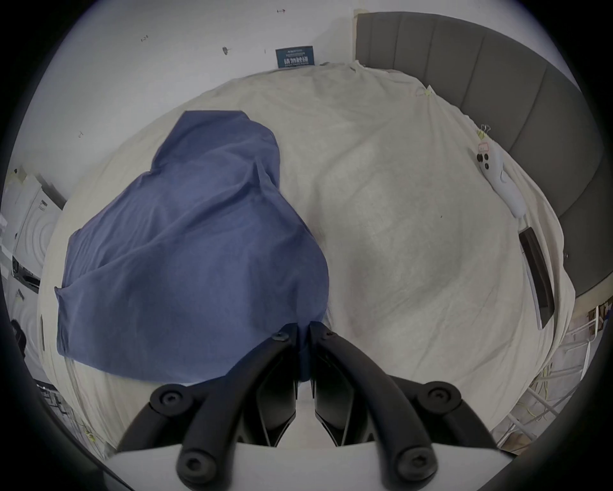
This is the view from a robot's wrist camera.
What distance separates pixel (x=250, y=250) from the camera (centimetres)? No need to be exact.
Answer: Roughly 15 centimetres.
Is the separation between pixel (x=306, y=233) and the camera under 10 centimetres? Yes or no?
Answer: No.
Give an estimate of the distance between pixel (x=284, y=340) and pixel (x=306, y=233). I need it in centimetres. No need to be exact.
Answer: 10 centimetres
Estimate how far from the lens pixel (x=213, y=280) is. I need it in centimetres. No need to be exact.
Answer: 15 centimetres from the camera.
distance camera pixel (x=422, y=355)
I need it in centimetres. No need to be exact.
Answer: Roughly 11 centimetres from the viewpoint.
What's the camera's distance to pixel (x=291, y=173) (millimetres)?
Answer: It's 195 millimetres away.
